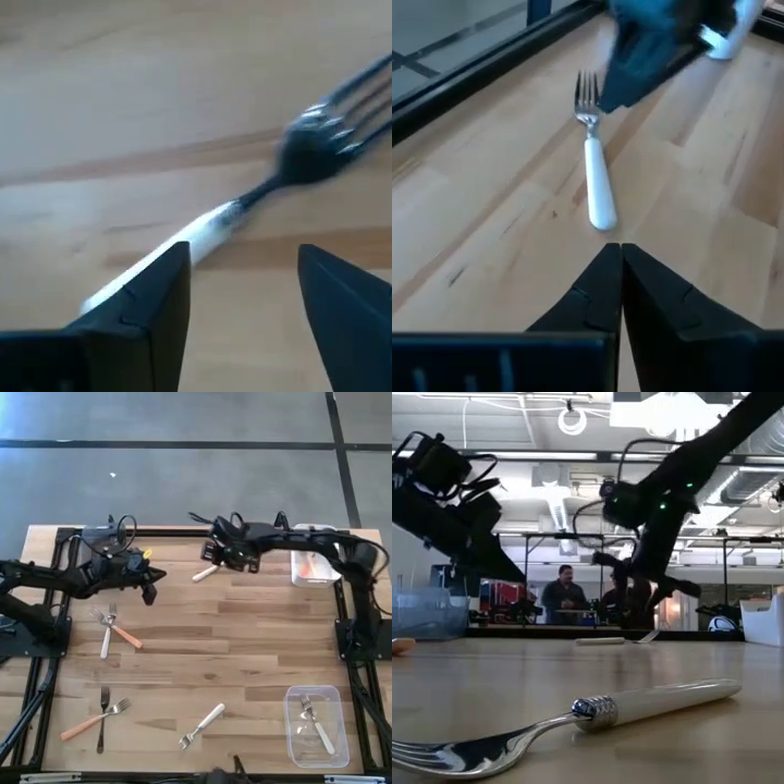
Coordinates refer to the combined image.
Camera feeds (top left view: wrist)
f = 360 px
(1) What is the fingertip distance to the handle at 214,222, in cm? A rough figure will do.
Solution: ~4 centimeters
